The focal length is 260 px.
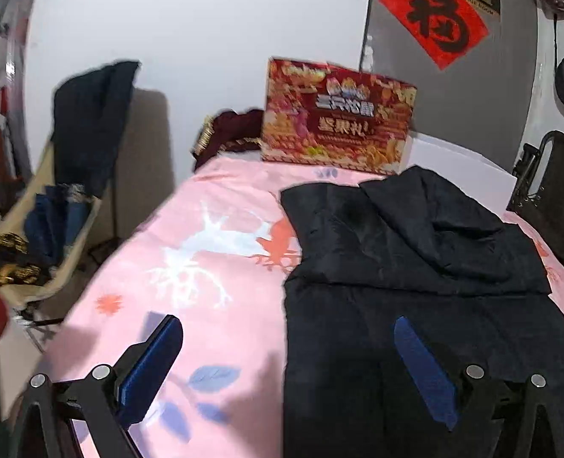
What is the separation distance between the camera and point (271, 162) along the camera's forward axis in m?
0.69

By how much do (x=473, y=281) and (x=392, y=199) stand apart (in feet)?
0.50

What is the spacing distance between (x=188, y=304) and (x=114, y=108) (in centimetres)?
66.1

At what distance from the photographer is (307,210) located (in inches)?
13.41

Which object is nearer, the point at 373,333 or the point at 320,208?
the point at 373,333

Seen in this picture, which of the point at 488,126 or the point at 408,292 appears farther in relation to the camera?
the point at 488,126

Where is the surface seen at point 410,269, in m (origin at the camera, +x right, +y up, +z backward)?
(0.139, -0.043, -0.258)

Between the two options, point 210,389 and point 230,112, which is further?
point 230,112

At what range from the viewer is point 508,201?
53.8 cm

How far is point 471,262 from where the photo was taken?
249mm

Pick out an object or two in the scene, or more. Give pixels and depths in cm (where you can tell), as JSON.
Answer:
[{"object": "red printed gift box", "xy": [337, 118], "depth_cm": 62.2}, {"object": "pink bedsheet", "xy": [212, 277], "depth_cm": 28.7}, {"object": "black hooded jacket", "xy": [416, 294], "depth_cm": 25.3}, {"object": "red paper square", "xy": [435, 16]}, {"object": "white box", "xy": [458, 171], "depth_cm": 56.0}]

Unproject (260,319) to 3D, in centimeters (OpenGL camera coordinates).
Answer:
(-2.2, -8.8, -24.5)

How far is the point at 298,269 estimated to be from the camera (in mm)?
267

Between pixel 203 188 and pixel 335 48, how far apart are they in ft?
1.99

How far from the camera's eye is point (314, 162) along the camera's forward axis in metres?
0.69

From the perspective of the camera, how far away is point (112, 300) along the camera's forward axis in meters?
0.23

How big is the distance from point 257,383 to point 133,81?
2.643 ft

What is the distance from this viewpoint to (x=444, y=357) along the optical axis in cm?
6.4
